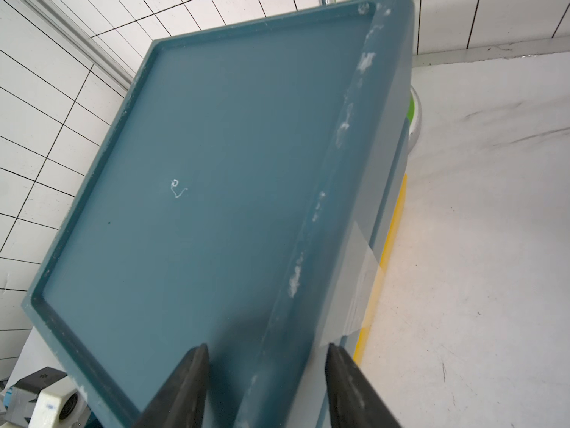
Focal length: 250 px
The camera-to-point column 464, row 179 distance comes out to 296 mm.
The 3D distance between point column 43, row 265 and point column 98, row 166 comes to 73 mm.
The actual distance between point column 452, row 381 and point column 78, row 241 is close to 326 mm.
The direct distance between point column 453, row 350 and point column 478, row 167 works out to 181 mm.
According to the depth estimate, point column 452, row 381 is 242 mm from the camera.
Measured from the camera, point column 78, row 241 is 159 mm away.
